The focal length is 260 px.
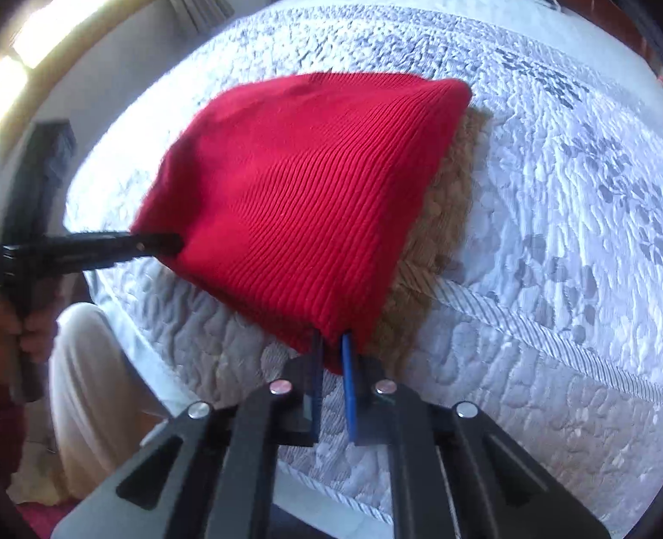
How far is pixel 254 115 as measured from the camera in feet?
0.684

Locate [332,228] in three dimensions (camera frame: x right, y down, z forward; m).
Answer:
(0.001, -0.022, 0.138)

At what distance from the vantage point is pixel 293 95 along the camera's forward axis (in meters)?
0.217

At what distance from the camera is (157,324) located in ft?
0.632

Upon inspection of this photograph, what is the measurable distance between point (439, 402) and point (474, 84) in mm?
361

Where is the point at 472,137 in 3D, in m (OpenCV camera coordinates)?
(0.134, -0.126, 0.201)

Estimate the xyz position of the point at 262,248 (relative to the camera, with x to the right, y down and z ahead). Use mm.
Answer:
(-40, -12, 148)

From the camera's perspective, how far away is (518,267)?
0.152 metres

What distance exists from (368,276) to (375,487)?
0.451ft

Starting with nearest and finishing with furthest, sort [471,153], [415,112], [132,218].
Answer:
[415,112], [471,153], [132,218]

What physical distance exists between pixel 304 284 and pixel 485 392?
0.417 ft

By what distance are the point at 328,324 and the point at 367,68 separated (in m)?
0.340

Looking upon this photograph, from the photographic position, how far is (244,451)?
0.165 ft

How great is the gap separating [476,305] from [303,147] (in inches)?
6.21

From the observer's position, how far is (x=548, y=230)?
155 millimetres

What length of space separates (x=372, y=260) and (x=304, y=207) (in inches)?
1.97

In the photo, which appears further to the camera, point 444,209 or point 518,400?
point 444,209

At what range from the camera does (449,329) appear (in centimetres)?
14.9

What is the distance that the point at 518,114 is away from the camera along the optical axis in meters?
0.209

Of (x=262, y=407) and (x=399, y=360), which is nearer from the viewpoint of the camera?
(x=262, y=407)

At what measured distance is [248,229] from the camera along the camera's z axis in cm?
15.7

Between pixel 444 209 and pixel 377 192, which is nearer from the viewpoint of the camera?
pixel 377 192

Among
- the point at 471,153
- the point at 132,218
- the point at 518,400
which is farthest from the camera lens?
the point at 132,218
